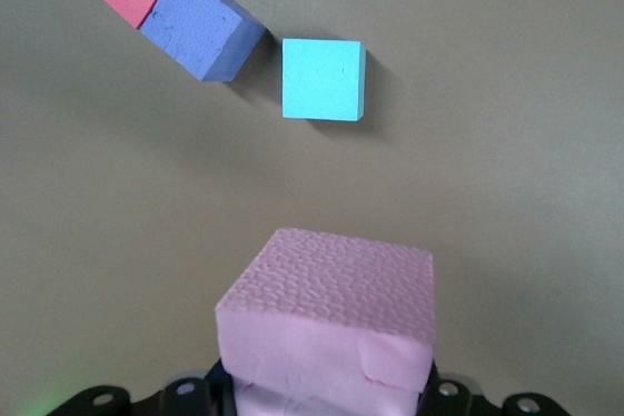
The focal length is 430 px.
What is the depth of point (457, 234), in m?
0.414
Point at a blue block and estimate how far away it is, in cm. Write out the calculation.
Pixel: (322, 79)
Opposite edges: (321, 119), (324, 39)
Apparent span = sqrt((324 - 321)^2 + (119 - 39)^2) = 80 px
Real span: about 5.9 cm
Distance from the camera = focal length * real span / apparent span = 430 * 5.9 / 80 = 31.7 cm
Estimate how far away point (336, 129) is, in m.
0.398
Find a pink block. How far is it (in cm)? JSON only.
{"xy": [328, 307], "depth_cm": 11.5}
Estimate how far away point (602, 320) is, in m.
0.424
